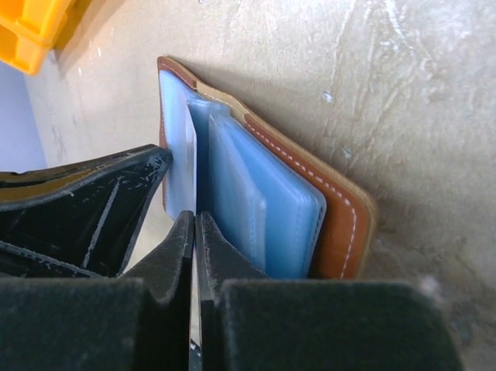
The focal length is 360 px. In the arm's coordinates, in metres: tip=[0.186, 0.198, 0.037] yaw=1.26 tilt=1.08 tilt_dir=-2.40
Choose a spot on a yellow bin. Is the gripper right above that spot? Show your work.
Yellow bin: pixel (15, 7)
Going straight down, the gripper lands at: (251, 198)
Gap right in the image ≈ -0.244 m
Gap up in the image ≈ 0.083 m
Image right, in the arm's axes = (cos(yaw), sin(yaw)) = (cos(1.26), sin(1.26)) = (0.306, 0.952)
Image up, in the arm's axes = (-sin(yaw), cos(yaw)) = (-0.952, 0.306)
Move = gap right * image right + gap up * image up = -0.244 * (0.306, 0.952) + 0.083 * (-0.952, 0.306) = (-0.154, -0.207) m
New position = tip + move = (0.186, 0.198) + (-0.154, -0.207) = (0.032, -0.009) m
Distance to move = sqrt((-0.154)^2 + (-0.207)^2) = 0.258 m
Lined up (within 0.02 m)? 0.258 >= 0.02, so no
